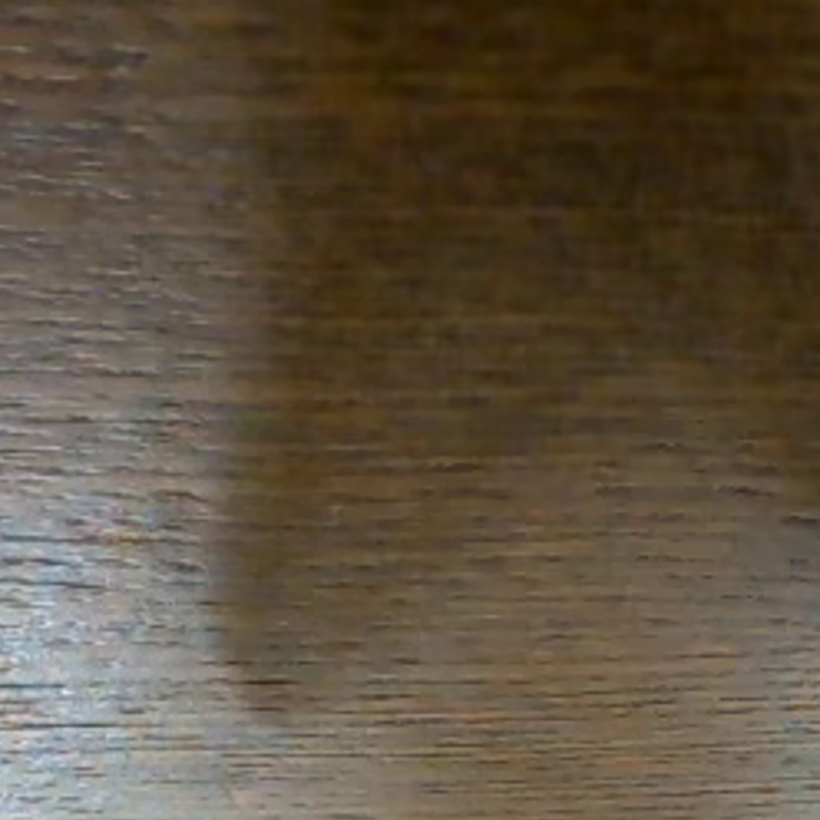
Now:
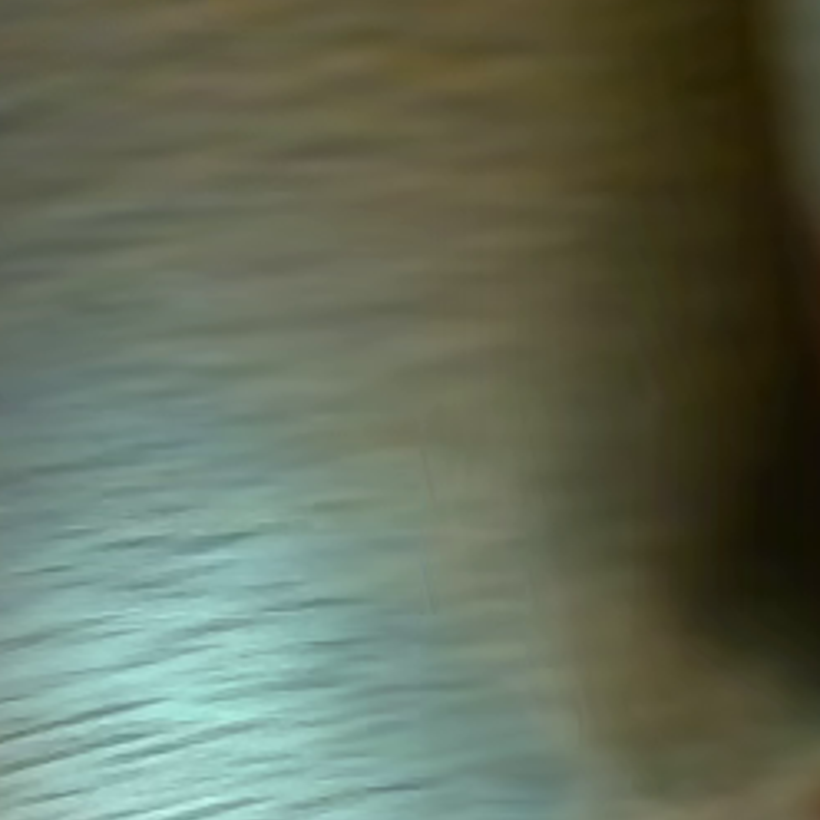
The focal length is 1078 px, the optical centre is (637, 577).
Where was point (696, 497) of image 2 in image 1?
out of view
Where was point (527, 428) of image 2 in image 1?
out of view
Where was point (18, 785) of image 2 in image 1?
out of view
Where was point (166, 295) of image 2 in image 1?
out of view
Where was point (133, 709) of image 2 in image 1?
out of view
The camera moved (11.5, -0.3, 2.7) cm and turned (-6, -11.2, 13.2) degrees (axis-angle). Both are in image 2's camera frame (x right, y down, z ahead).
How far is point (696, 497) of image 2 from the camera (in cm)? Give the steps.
Same point in image 1: out of view, so can't triangulate
Estimated depth ≈ 7.6 cm
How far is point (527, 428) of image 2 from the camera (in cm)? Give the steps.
Same point in image 1: out of view, so can't triangulate
Estimated depth ≈ 7.2 cm
